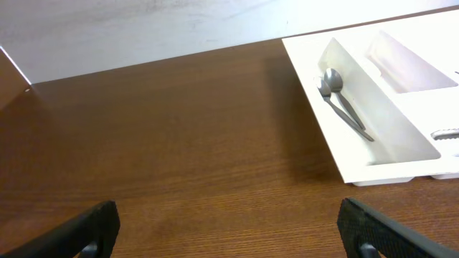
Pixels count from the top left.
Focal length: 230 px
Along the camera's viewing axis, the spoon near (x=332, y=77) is 37 cm out.
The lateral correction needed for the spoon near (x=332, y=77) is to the right.
